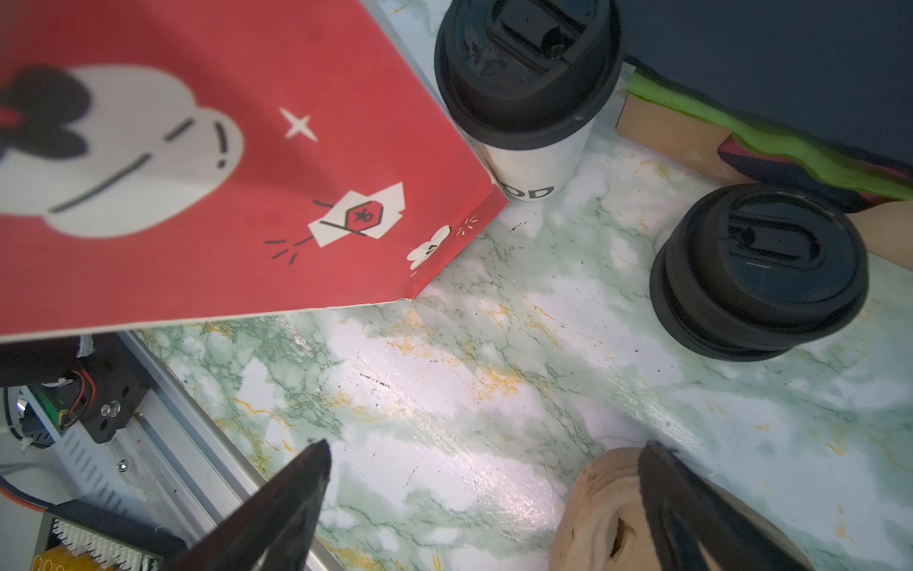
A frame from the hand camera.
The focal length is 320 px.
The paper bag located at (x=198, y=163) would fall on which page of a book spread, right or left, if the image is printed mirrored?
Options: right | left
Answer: right
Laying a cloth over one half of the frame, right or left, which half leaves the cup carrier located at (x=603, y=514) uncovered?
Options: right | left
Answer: left
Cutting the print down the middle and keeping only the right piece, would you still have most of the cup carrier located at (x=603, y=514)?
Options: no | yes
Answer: yes
